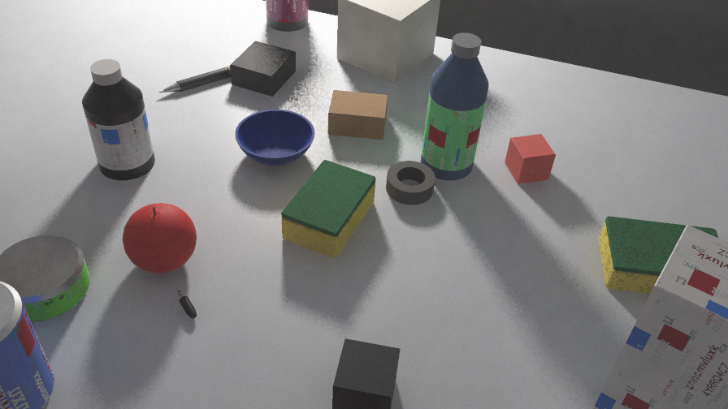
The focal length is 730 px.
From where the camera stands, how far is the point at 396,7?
948 mm

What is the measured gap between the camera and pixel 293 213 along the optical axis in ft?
2.439

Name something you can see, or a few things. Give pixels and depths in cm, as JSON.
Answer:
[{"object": "cube", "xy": [365, 376], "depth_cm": 59.5}, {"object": "can", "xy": [45, 274], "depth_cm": 67.3}, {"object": "plug", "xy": [187, 305], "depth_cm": 68.8}]

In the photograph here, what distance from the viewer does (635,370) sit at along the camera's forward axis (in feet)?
1.689

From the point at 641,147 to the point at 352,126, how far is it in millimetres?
364

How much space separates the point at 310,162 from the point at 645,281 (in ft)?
1.282

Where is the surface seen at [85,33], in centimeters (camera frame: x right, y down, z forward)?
(-39.9, -24.5, 104.4)

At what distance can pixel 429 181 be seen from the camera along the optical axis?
81.8 centimetres

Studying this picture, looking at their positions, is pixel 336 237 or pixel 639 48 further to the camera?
pixel 639 48

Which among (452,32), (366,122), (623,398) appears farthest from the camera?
(452,32)

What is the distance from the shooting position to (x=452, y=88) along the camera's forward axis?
76.9 cm

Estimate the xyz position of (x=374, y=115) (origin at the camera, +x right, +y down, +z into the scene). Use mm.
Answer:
(13, -107, 879)

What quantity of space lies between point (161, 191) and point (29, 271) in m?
0.178

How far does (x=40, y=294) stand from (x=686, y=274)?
0.536m

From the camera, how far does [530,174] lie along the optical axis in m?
0.844

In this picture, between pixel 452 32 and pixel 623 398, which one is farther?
pixel 452 32

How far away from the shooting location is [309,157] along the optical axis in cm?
86.7

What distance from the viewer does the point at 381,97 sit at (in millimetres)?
906
